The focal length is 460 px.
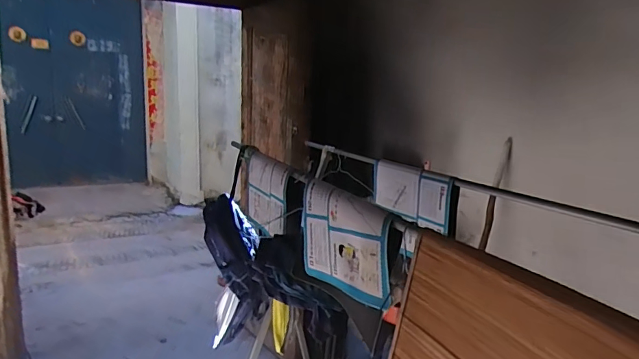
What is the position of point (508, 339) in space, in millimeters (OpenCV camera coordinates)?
(265, 225, 648)

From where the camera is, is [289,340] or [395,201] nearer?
[395,201]

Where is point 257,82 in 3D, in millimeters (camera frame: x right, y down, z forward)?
(-338, -528, 2515)

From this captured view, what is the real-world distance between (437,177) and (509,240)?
639 millimetres

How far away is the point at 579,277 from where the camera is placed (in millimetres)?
1738

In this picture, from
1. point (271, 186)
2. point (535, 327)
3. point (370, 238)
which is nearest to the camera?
point (535, 327)

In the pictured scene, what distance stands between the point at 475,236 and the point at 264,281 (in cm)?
117.2

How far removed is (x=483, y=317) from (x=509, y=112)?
1429 mm

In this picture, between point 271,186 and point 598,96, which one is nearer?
point 271,186

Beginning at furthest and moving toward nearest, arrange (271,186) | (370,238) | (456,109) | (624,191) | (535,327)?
(456,109) > (624,191) > (271,186) > (370,238) > (535,327)

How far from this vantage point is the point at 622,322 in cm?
53.4

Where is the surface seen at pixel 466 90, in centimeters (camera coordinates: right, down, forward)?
(66.0, -39.8, 207.4)

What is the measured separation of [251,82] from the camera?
2.549 m

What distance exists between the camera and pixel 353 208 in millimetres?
1060

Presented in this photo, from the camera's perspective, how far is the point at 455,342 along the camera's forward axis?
2.446 ft

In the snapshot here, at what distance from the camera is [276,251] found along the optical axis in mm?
1359

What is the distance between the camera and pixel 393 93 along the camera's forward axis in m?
2.481

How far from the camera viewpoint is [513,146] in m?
1.926

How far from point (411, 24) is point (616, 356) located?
6.555ft

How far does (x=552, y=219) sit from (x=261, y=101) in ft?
4.958

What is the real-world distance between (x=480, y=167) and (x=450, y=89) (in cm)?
39.1

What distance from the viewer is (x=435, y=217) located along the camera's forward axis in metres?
1.477
